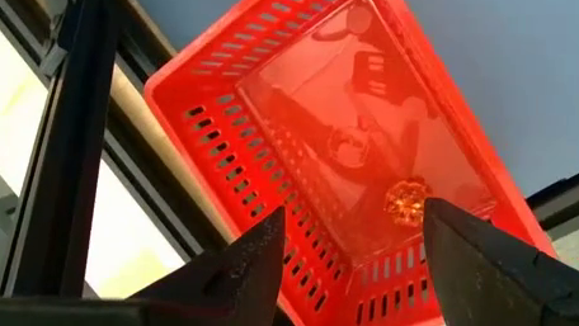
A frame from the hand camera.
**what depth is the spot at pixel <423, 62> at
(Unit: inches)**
That's 5.6in.

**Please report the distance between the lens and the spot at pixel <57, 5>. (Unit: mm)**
I'd estimate 206mm.

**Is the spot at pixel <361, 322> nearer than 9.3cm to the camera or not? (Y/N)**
N

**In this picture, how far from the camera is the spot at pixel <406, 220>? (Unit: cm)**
That's 21.1cm.

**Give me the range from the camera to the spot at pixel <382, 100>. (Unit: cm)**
Somewhere near 19.9cm.

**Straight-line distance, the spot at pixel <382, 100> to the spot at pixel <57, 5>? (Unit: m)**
roughly 0.169m

